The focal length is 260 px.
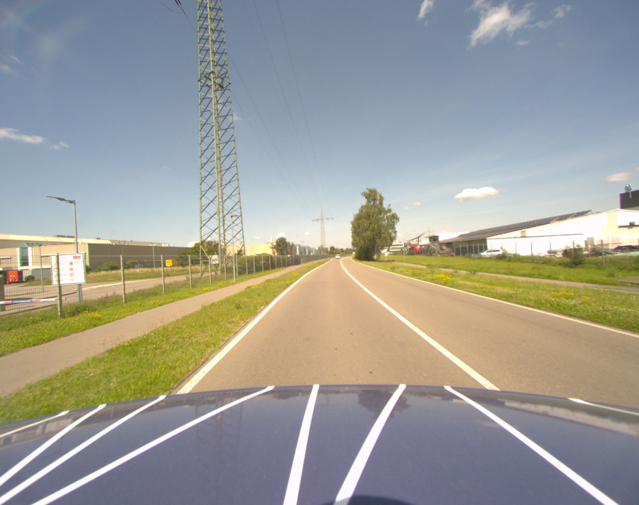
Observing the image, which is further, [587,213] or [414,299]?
[587,213]

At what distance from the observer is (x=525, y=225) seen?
5152 centimetres

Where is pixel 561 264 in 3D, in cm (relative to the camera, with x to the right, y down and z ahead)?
(2245, 113, 2397)

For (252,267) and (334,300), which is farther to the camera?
(252,267)

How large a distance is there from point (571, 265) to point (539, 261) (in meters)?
4.63

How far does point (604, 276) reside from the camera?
17750mm

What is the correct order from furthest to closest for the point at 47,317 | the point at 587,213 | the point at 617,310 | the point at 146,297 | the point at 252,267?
the point at 587,213
the point at 252,267
the point at 146,297
the point at 47,317
the point at 617,310

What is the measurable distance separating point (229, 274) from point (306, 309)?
19.0 metres

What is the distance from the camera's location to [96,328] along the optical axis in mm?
6999

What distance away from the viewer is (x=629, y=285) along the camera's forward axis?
14.9 metres

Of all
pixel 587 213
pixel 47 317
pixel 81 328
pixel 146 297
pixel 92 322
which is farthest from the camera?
pixel 587 213

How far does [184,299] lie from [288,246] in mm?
34610

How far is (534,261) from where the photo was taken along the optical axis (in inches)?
1085

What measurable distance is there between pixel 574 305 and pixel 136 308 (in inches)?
552

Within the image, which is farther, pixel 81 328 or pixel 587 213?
pixel 587 213

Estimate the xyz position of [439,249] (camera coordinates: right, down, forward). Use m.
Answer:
(27.55, -0.67, 59.41)

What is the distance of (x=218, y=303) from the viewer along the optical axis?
9.07 metres

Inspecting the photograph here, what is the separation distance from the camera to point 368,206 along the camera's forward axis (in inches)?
2060

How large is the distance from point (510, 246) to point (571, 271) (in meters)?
26.9

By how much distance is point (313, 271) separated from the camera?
27466mm

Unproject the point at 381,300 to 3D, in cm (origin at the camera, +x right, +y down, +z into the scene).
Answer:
(222, 171, 919)

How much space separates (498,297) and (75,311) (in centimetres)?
1453

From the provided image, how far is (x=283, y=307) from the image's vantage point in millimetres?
8433
